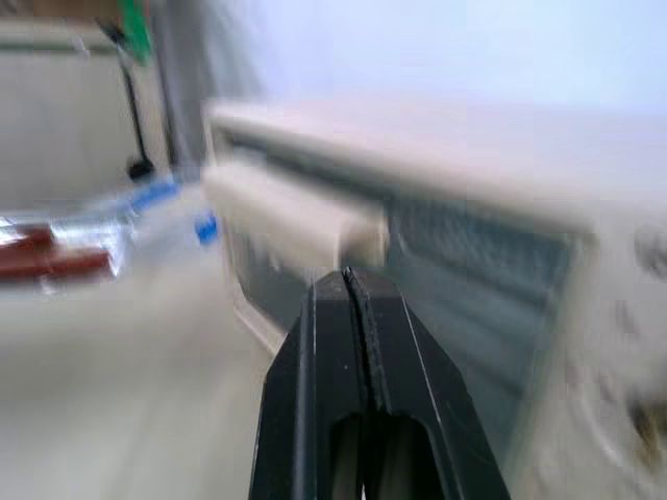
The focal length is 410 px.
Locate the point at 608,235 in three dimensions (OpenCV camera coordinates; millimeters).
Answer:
(82, -4, 120)

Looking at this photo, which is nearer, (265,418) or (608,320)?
(265,418)

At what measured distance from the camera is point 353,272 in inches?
3.63

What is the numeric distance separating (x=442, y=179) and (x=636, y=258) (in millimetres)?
71

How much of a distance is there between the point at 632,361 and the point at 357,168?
12.4cm

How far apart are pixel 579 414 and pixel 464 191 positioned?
8.8 cm

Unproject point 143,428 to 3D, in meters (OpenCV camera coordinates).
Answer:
(-0.132, 0.128, 0.291)

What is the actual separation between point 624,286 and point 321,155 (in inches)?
5.25

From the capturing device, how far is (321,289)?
8.5 centimetres

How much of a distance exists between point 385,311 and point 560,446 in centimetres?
12.5

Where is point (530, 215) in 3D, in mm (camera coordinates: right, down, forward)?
(68, -12, 137)

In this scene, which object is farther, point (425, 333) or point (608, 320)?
point (608, 320)

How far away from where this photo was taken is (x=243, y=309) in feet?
1.088

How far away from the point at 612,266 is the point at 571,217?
0.018m

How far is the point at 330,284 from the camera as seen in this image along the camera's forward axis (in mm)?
87

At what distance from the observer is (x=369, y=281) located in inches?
3.36

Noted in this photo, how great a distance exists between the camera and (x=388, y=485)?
63 millimetres

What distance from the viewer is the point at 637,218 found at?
0.112 metres

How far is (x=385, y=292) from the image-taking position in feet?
0.261

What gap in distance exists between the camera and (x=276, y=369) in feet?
0.220
